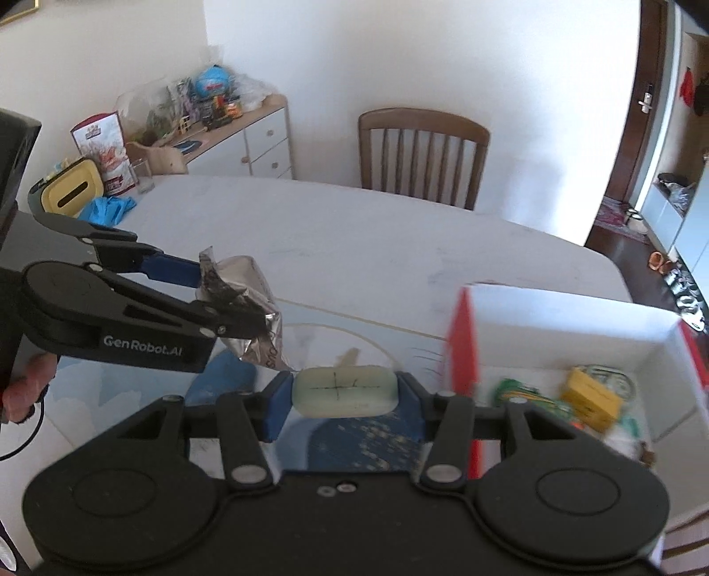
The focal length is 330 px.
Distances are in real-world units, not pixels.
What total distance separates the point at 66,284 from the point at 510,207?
1.36 meters

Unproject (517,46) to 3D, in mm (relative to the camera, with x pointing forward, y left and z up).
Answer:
(722, -553, 834)

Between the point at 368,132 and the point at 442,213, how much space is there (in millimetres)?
654

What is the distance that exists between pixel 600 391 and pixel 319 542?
1.125 ft

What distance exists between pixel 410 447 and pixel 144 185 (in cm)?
81.0

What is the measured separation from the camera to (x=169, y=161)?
28.63 inches

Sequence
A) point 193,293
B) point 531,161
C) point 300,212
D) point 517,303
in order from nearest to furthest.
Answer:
point 517,303
point 193,293
point 300,212
point 531,161

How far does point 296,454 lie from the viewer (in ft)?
0.90

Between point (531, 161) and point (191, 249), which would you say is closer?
point (191, 249)

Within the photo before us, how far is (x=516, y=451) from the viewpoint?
0.200 feet

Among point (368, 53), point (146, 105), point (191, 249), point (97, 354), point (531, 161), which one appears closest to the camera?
point (97, 354)

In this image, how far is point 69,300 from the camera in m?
0.08

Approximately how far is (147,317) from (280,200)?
515 mm

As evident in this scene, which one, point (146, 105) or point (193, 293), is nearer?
point (193, 293)

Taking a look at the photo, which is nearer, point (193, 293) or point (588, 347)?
point (588, 347)

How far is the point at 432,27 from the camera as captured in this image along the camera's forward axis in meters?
0.78

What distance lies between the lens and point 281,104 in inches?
43.50

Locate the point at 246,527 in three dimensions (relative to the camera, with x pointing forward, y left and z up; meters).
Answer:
(0.042, 0.016, -0.036)

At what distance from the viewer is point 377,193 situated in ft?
1.92

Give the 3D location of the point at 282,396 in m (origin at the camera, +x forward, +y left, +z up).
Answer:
(0.115, 0.023, -0.034)

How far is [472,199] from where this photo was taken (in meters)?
1.09

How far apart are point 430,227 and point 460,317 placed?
279 millimetres

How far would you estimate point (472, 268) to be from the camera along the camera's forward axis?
1.440 ft
